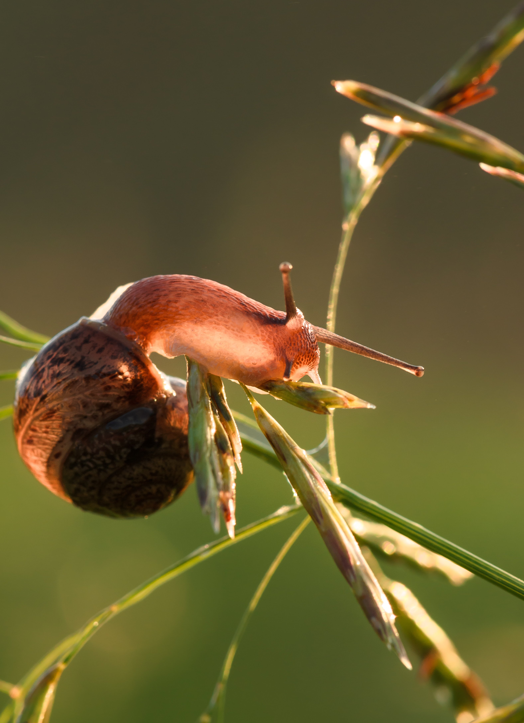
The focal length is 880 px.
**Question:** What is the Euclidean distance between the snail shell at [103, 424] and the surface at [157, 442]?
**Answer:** 0.5 centimeters

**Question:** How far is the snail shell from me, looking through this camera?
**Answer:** 7.3 centimeters

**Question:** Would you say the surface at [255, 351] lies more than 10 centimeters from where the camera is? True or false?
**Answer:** false

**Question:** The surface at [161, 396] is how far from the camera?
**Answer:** 7.5 centimeters

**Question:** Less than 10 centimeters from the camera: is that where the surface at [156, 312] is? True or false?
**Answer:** true

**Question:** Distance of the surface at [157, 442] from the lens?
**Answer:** 7.4 centimeters

